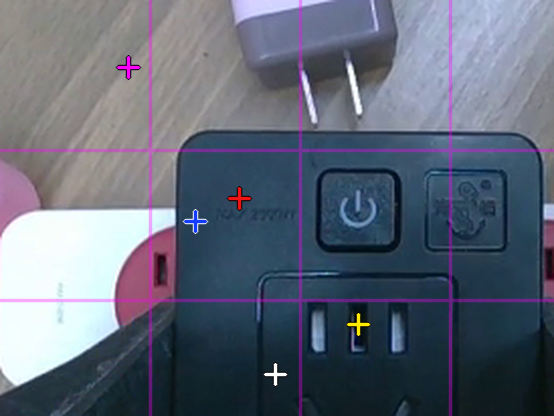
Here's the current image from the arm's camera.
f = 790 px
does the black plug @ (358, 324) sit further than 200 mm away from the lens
No
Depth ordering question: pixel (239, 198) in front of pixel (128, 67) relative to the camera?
Yes
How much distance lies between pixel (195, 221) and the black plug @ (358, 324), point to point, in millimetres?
Estimated: 30 mm.
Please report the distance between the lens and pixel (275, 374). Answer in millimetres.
124 mm or so.
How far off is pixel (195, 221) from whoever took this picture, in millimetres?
It's about 128 mm away.
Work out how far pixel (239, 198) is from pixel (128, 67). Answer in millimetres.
Somewhere around 122 mm.
